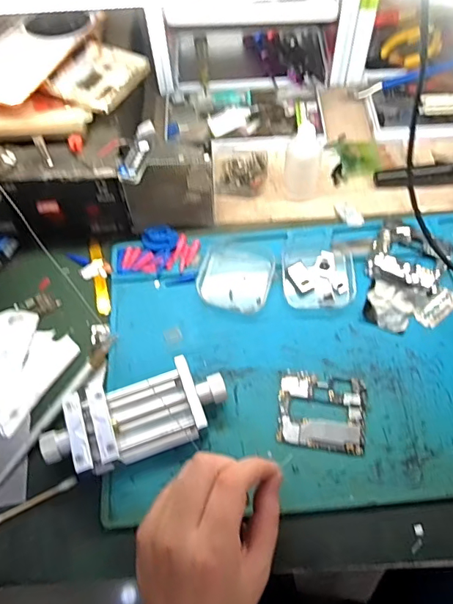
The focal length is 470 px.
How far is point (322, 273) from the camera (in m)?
0.426
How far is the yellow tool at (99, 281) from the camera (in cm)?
44.3
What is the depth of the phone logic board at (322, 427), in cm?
37.1
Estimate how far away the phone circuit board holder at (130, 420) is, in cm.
36.0
